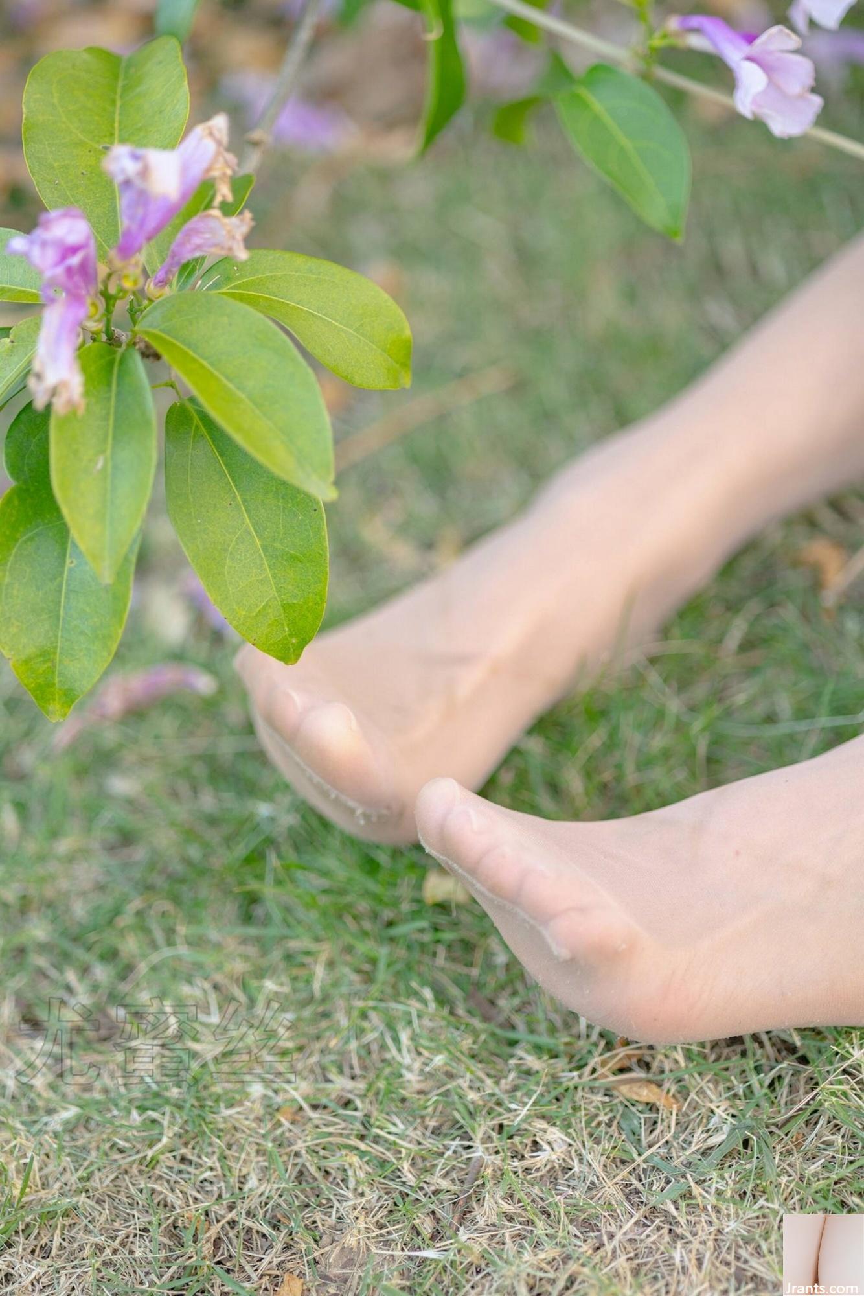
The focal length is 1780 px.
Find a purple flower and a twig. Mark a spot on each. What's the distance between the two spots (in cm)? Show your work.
Purple flower: pixel (66, 308), depth ≈ 48.1 cm
Twig: pixel (421, 412), depth ≈ 90.8 cm
Offset across the image ≈ 9.8 cm
Depth offset = 90.8 − 48.1 = 42.7 cm
Total distance = √(offset across the image² + depth offset²) = √(9.8² + 42.7²) = 43.8 cm
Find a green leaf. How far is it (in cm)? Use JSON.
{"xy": [245, 535], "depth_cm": 54.0}
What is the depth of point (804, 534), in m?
0.784
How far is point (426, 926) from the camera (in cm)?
64.5
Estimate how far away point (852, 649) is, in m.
0.723
